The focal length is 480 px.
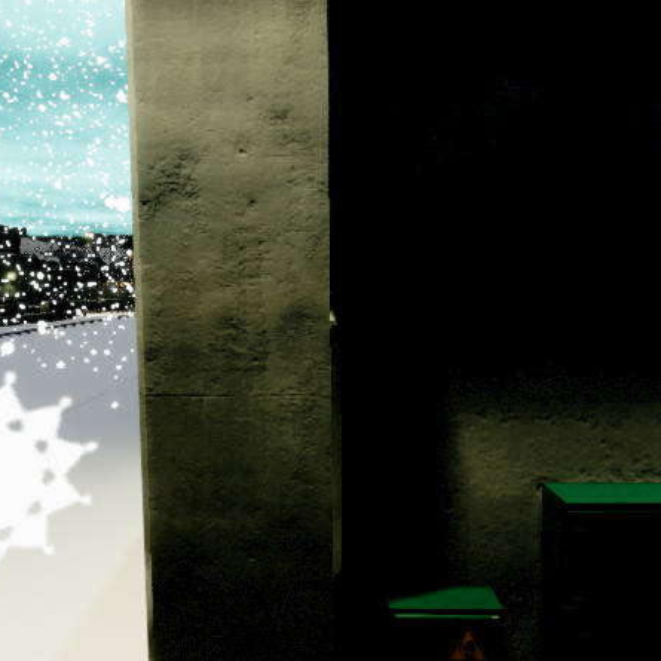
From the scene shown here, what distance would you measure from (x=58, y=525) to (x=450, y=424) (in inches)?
215

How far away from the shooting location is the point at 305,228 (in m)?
2.22

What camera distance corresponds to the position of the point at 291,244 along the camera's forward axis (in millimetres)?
2223

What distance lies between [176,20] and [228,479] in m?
2.18

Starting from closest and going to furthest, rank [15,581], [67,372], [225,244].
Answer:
[225,244] → [15,581] → [67,372]

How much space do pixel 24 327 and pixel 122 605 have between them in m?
39.9

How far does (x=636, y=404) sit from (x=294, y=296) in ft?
6.09

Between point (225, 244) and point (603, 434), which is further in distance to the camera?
point (603, 434)

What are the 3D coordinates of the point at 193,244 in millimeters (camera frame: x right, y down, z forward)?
(-661, -410, 2198)

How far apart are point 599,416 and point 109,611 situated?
4325 millimetres

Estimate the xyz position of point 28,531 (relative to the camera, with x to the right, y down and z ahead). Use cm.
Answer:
(-17, 11, 26)

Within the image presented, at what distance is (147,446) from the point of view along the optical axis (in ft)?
7.46

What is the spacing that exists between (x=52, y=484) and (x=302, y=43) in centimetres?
234

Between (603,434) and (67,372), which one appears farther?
(67,372)

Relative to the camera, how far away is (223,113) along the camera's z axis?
2151 millimetres

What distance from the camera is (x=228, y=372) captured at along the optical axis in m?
2.26

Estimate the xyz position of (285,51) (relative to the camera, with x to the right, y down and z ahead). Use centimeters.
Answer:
(-22, -128, 214)

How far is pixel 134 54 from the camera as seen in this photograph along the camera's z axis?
2.10 m

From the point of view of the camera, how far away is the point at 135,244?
221 centimetres

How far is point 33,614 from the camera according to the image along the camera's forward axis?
4.15 metres

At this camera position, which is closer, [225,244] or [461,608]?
[225,244]

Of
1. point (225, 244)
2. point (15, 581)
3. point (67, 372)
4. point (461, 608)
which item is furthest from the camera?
point (67, 372)

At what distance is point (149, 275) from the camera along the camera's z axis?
220 centimetres
